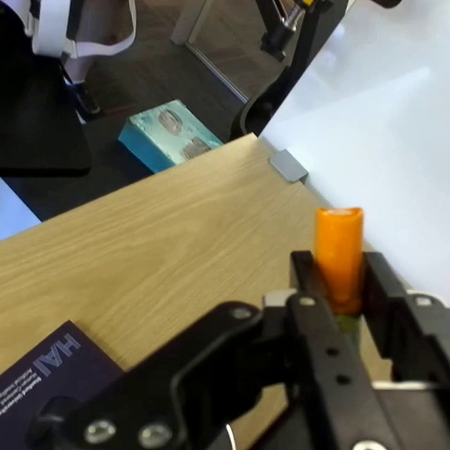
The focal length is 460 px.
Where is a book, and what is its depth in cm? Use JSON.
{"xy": [67, 369], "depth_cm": 37.5}
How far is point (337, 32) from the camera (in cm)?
68.1
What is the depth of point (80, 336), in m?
0.397
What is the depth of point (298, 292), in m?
0.134
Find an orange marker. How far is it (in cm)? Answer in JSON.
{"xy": [340, 222], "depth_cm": 15.7}
